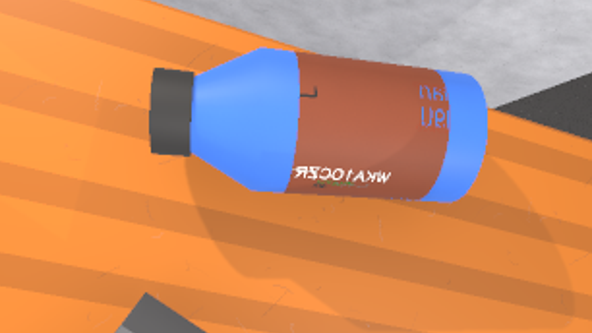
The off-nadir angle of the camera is 12°.
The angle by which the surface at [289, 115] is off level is 5°.
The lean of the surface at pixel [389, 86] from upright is 62°.
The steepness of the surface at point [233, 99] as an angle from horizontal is 30°.
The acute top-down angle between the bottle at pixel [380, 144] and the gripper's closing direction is 3°.
